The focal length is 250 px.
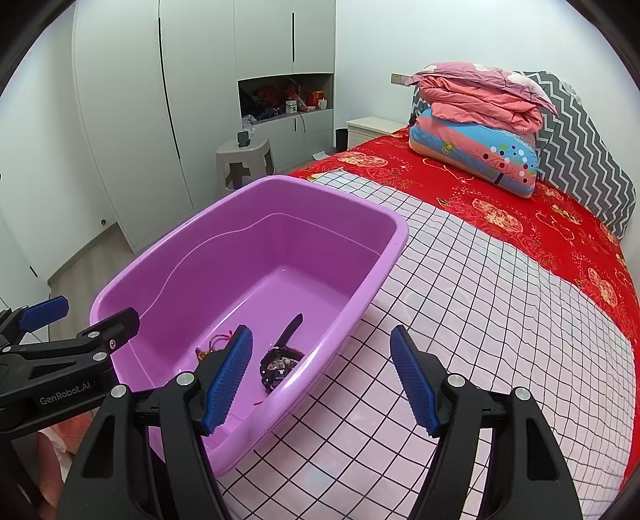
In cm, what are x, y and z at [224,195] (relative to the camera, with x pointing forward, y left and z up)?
(138.8, 60.3, 48.1)

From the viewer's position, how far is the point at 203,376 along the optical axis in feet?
0.26

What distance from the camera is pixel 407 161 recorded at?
94.1cm

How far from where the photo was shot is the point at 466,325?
1.292ft

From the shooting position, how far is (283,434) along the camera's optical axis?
0.28 m

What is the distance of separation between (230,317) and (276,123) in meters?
1.77

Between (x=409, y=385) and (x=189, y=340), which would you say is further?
(x=189, y=340)

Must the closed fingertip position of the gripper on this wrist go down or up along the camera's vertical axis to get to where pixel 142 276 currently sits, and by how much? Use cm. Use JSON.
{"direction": "up", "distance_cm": 3.2}

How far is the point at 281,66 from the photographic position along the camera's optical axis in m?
1.33

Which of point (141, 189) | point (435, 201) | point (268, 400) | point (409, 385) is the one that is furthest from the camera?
point (141, 189)

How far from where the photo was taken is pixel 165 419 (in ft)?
0.18

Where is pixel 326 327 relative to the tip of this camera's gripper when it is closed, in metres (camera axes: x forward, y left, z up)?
(0.265, -0.007, -0.053)

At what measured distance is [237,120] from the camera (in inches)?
54.11

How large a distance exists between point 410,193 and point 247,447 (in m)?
0.78

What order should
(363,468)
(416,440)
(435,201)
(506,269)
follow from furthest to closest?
(435,201) → (506,269) → (416,440) → (363,468)

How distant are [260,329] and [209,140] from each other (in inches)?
57.97

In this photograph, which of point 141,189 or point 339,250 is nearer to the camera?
point 339,250

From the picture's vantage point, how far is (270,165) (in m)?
1.38

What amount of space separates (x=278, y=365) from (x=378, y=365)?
150 mm

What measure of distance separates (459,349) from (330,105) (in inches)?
93.37

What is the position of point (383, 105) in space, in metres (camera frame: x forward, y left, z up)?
(1.695, -0.527, 1.425)

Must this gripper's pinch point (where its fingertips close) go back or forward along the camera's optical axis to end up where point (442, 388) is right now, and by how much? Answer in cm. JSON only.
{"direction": "back", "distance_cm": 5.6}

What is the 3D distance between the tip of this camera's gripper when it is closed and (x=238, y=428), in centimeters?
8.8

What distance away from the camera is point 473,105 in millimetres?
691

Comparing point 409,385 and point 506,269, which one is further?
point 506,269

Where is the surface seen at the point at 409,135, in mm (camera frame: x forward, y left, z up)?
(968, -412, 642)

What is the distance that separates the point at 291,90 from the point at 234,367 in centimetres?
240.5
